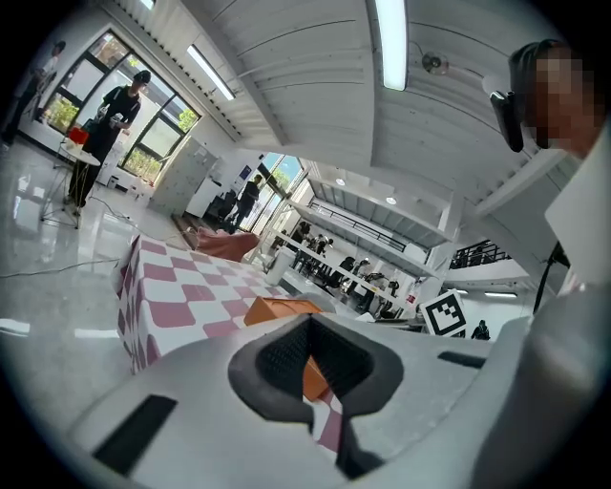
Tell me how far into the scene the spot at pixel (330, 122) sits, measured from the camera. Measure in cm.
About 187.8 centimetres.
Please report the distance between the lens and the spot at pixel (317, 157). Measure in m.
About 2.567 metres.
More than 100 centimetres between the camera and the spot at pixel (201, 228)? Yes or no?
Yes.
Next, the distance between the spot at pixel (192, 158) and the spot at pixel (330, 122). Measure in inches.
About 122.5 inches.
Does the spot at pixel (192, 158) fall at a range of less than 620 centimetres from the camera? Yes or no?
Yes.
